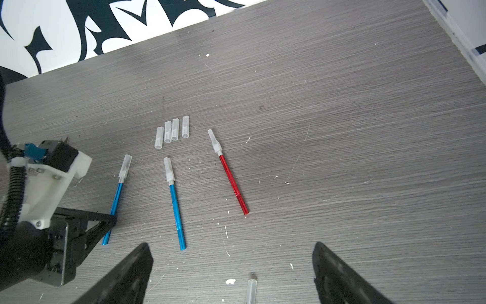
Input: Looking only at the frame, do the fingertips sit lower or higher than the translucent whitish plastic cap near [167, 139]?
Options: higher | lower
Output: lower
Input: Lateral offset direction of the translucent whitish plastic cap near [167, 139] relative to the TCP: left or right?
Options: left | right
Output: left
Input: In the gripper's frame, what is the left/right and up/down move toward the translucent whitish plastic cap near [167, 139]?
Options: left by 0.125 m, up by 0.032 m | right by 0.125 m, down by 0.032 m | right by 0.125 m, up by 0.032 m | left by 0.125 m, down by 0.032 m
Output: left by 0.125 m, down by 0.032 m
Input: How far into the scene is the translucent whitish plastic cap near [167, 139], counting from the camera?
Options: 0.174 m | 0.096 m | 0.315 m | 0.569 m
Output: 0.315 m
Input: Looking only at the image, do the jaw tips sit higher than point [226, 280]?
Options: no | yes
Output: yes
